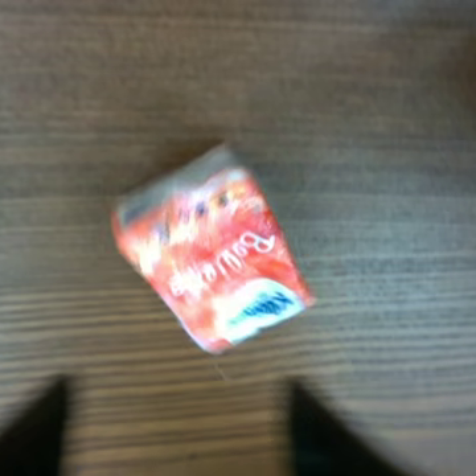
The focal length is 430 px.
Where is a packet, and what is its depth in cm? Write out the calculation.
Position in the image: (209, 269)
Opposite edges: (165, 174), (252, 337)
Span in the image = √((252 − 165)² + (337 − 174)²) = 185 px
Actual span ≈ 7.5 cm
Distance = focal length × actual span / span in the image = 430 × 7.5 / 185 = 17.4 cm
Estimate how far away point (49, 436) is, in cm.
8.2
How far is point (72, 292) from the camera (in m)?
0.194
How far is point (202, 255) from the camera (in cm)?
15.7
